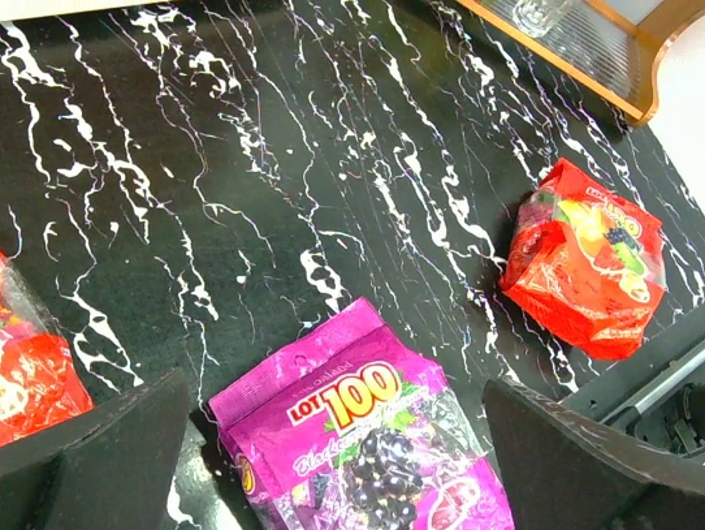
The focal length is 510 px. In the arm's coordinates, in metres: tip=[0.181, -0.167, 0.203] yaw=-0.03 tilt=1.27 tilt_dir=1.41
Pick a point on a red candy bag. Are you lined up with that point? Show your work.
Red candy bag: pixel (585, 270)
Spot straight below the gripper: (234, 443)
Offset right in the picture ≈ 0.287 m
Offset up in the picture ≈ 0.164 m
Picture right, in the arm's axes = (cos(yaw), sin(yaw)) = (cos(-0.03), sin(-0.03)) = (1.000, -0.030)
Picture up, in the arm's axes = (-sin(yaw), cos(yaw)) = (0.030, 1.000)
Move = offset right × picture right + offset up × picture up = 0.287 × (1.000, -0.030) + 0.164 × (0.030, 1.000) = (0.292, 0.155) m
Goal = tip + move = (0.181, -0.167) + (0.292, 0.155) = (0.473, -0.012) m
Length of the move = √(0.292² + 0.155²) = 0.331 m
Lined up (within 0.02 m)? 0.331 ≥ 0.02, so no
